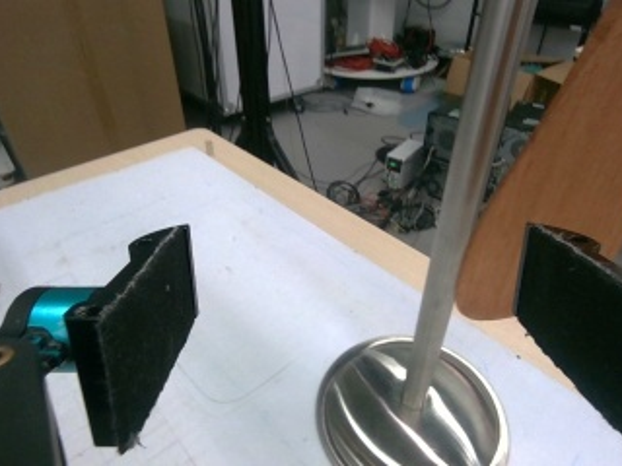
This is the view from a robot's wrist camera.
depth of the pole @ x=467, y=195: 0.200 metres
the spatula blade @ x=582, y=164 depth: 0.141 metres
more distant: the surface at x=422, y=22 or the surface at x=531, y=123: the surface at x=422, y=22
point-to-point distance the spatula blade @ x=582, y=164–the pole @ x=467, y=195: 0.061 metres
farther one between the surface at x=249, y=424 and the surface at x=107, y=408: the surface at x=249, y=424
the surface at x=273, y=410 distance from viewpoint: 0.340 metres
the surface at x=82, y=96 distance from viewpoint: 1.781 metres
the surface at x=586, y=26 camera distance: 2.379 metres
